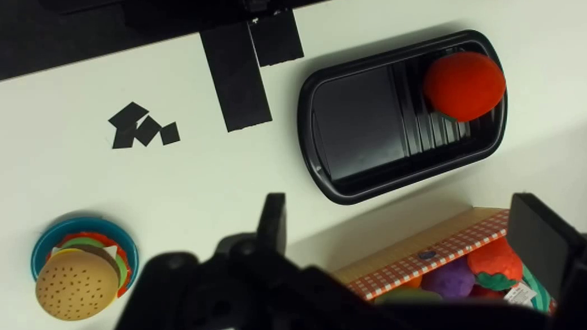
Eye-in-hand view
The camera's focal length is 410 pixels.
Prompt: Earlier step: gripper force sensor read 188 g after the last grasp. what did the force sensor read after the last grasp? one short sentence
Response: It read 188 g.

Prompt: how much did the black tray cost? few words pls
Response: Can't tell from the photo

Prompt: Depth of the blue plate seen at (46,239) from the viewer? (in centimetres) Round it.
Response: Estimated at 44 cm.

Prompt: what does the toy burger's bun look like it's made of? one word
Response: Fabric

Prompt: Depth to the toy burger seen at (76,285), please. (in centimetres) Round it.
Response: About 39 cm.

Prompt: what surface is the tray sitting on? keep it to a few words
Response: A plain white tabletop

